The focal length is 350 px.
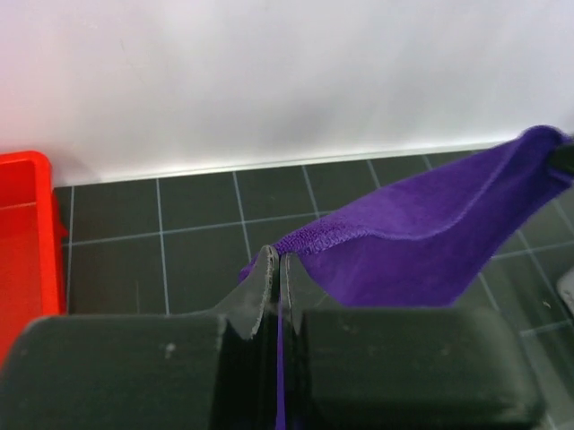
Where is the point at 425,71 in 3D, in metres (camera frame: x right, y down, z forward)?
(0.176, -0.186, 0.446)

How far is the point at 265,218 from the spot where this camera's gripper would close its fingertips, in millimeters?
330

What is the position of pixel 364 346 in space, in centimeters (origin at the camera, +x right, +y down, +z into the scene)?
(0.7, 1.2, 3.2)

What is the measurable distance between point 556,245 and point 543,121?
0.771 ft

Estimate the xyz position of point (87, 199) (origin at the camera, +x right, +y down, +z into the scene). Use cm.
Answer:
(-25.5, -2.3, 44.5)

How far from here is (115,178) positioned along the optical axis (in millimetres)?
465

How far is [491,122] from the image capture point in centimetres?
58.8

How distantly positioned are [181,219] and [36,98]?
0.198m

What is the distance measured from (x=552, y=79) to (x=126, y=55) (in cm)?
59.1

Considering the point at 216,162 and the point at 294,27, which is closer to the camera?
the point at 294,27

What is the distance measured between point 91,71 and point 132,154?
0.127 metres

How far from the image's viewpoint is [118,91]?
0.362 m

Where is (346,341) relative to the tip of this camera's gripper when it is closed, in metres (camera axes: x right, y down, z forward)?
(0.009, -0.006, -0.116)

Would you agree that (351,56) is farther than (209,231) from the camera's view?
No

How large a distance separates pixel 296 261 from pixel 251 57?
0.300 metres

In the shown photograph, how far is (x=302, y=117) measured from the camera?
46.5 centimetres

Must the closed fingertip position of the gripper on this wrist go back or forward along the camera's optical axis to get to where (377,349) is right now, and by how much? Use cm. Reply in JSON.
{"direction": "back", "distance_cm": 11.7}

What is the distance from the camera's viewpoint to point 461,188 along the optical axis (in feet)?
0.767

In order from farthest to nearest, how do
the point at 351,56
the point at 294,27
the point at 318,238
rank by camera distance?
the point at 351,56 → the point at 294,27 → the point at 318,238

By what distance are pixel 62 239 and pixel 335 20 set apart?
1.291ft

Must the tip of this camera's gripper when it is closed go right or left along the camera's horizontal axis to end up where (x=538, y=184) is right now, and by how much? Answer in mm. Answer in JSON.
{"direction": "right", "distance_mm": 191}

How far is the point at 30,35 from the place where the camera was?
294mm

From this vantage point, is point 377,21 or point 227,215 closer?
point 377,21

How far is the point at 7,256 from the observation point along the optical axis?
39.2 centimetres

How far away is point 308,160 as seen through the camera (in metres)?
0.537

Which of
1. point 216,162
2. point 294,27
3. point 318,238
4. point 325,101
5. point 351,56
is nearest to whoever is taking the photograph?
point 318,238

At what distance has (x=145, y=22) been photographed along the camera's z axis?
1.010ft
